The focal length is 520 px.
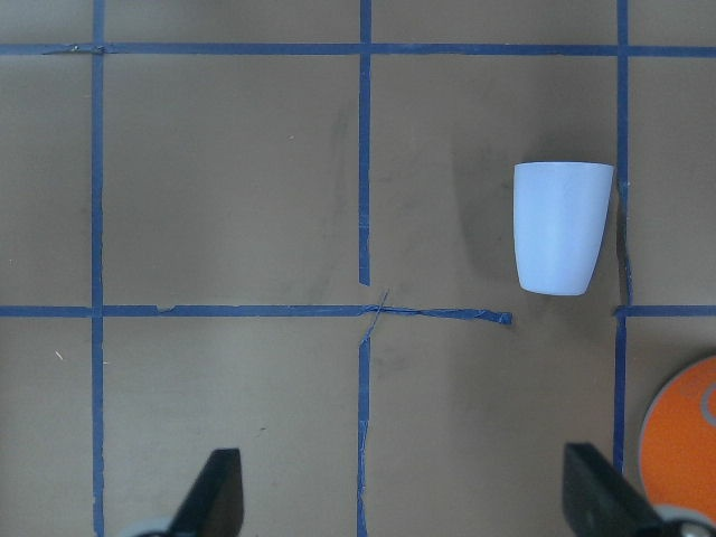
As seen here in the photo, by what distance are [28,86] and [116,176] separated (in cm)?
11.4

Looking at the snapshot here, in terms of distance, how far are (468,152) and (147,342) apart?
341mm

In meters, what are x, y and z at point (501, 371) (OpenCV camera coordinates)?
(0.131, 0.094, 0.480)

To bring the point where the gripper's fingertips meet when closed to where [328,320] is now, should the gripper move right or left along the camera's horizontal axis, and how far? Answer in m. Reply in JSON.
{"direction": "left", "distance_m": 0.041}

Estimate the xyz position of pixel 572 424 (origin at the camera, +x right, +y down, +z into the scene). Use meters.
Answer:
(0.198, 0.143, 0.482)

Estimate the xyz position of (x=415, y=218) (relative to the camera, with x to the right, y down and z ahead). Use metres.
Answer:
(0.051, -0.047, 0.475)

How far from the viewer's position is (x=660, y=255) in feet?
1.574

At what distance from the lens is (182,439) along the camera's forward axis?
477 millimetres

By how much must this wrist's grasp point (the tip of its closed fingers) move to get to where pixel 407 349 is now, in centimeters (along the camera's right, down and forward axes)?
(3.2, 1.5, 31.7)

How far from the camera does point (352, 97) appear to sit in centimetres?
47.1

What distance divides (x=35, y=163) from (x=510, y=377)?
0.476 metres

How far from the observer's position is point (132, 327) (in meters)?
0.474

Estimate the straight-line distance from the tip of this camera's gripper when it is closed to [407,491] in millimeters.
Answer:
354

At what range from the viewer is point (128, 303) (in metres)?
0.473

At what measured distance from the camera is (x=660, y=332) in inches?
18.94

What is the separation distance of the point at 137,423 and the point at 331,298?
21.3cm

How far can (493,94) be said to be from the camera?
47.4 centimetres

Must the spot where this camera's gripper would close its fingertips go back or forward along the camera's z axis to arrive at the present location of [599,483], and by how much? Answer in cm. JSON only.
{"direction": "back", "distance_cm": 3.7}

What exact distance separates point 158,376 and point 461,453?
288mm

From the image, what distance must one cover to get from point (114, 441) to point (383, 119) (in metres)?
0.384

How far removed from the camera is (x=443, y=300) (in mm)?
478

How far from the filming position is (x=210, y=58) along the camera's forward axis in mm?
469
